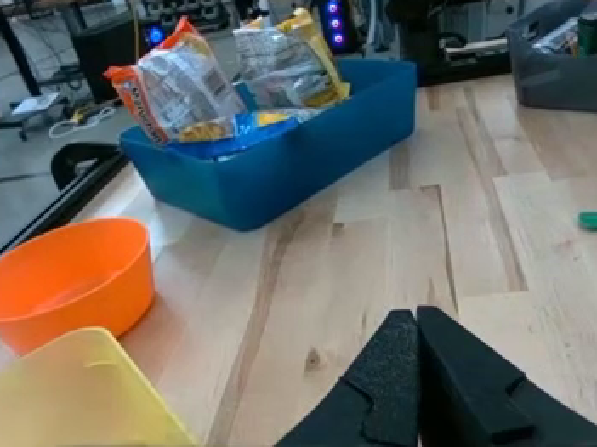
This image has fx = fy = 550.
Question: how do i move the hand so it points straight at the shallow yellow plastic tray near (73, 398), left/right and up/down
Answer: left 15 cm, down 11 cm

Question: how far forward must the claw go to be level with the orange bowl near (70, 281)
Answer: approximately 28 cm

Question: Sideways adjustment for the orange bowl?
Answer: left 23 cm

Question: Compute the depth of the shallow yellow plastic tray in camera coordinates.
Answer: approximately 26 cm

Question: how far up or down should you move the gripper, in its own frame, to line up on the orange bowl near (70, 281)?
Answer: down 12 cm

